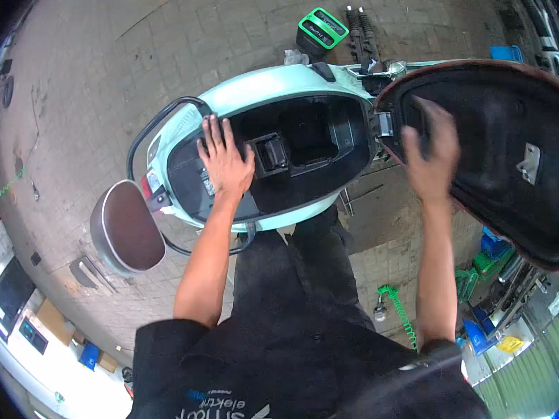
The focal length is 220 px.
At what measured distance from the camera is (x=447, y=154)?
0.755 ft

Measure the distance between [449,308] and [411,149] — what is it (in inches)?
10.86

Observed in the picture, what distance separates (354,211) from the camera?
53.47 inches

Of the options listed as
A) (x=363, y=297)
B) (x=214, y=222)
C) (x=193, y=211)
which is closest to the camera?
(x=214, y=222)

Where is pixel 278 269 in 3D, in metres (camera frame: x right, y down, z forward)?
(-0.004, 0.152, 0.535)

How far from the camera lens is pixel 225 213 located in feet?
1.403

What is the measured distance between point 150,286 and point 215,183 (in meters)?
1.954

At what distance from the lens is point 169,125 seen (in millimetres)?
514

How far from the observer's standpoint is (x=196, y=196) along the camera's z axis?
1.690 ft

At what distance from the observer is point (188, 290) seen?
0.290 m

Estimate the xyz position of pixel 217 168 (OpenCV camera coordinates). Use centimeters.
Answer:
(-13.7, -9.0, 45.6)

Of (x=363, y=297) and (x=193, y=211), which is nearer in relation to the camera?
(x=193, y=211)

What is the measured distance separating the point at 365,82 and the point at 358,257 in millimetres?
1293

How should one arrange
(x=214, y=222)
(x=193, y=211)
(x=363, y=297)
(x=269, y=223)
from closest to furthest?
(x=214, y=222) → (x=193, y=211) → (x=269, y=223) → (x=363, y=297)

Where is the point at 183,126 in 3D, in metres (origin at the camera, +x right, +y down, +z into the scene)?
(-0.245, -0.206, 0.476)

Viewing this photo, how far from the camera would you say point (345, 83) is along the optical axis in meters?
0.692

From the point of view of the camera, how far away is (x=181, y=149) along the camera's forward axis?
1.530 ft

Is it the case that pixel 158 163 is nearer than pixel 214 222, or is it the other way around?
pixel 214 222

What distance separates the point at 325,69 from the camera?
66.0cm

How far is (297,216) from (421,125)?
0.440 m

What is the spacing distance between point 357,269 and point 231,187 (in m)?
1.511

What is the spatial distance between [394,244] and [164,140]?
1.650m

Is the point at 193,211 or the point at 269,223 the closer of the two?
the point at 193,211
